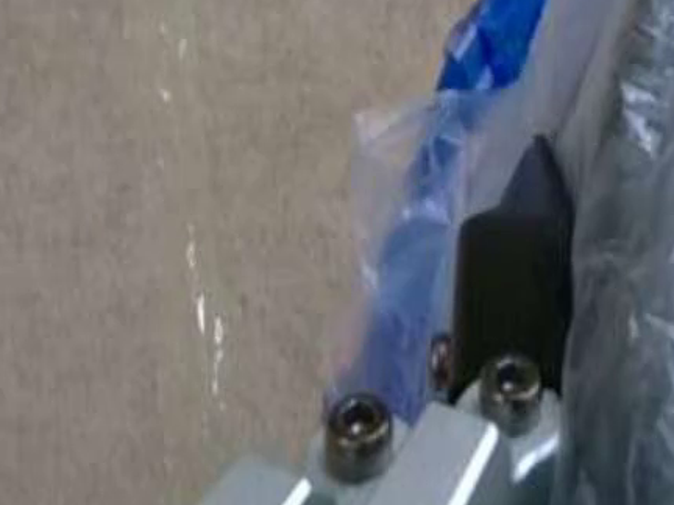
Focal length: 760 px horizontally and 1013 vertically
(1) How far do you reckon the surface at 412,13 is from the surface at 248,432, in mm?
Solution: 262 millimetres.
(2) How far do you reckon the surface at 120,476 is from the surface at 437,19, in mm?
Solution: 325 millimetres.
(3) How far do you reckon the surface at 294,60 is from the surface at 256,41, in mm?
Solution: 26 millimetres.
